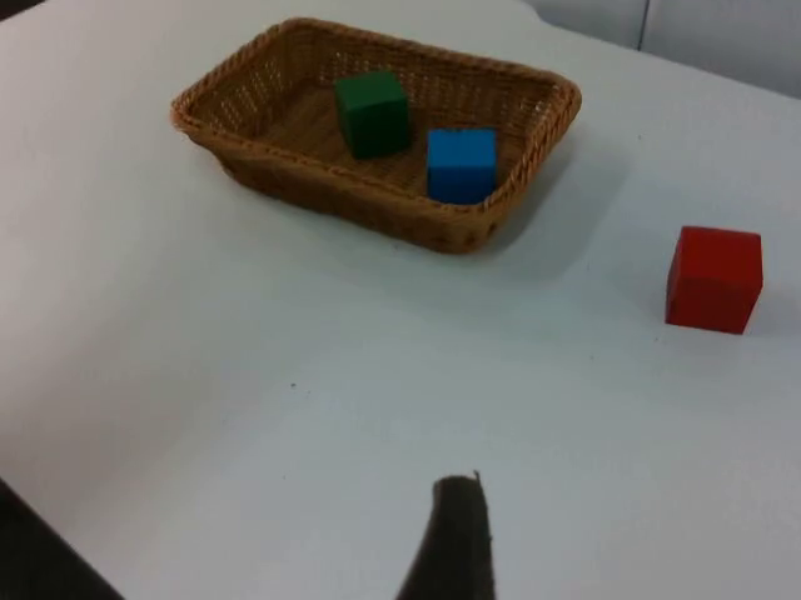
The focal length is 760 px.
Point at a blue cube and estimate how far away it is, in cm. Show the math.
Position in the image: (463, 161)
Opposite edges: (427, 166), (496, 166)
Apparent size = 496 - 427 = 69 px
Real size ≈ 4.9 cm
Distance = focal length * real size / apparent size = 760 * 4.9 / 69 = 54.0 cm
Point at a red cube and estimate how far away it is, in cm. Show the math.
Position in the image: (716, 269)
Opposite edges: (708, 329), (723, 230)
Apparent size = sqrt((723 - 708)^2 + (329 - 230)^2) = 100 px
Real size ≈ 6.5 cm
Distance = focal length * real size / apparent size = 760 * 6.5 / 100 = 49.4 cm
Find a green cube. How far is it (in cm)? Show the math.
Position in the image: (371, 99)
Opposite edges: (368, 72), (379, 155)
Apparent size = sqrt((379 - 368)^2 + (155 - 72)^2) = 84 px
Real size ≈ 6.7 cm
Distance = focal length * real size / apparent size = 760 * 6.7 / 84 = 60.6 cm
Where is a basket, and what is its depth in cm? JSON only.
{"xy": [263, 111], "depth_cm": 68.2}
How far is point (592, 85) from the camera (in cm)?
71.9
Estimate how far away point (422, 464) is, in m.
0.453
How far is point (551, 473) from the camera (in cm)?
44.5
